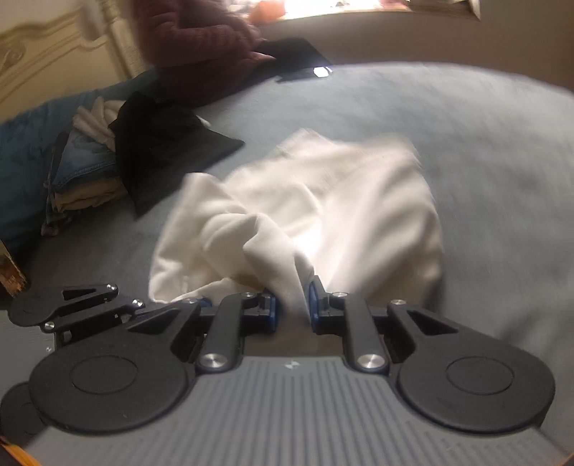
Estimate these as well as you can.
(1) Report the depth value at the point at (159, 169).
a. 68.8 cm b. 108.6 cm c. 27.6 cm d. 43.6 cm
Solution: d.
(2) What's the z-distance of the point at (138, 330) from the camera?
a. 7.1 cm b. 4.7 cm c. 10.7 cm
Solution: a.
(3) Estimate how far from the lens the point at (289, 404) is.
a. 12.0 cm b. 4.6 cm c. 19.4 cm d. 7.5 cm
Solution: b.
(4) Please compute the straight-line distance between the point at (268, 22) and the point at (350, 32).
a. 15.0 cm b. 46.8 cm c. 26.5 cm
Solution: b.
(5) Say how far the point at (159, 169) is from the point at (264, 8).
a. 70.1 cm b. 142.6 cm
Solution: b.
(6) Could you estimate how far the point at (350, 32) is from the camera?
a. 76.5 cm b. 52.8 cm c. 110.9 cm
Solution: c.
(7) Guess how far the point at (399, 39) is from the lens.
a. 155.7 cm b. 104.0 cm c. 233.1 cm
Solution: b.
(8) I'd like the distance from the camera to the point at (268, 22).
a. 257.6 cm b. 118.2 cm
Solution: b.
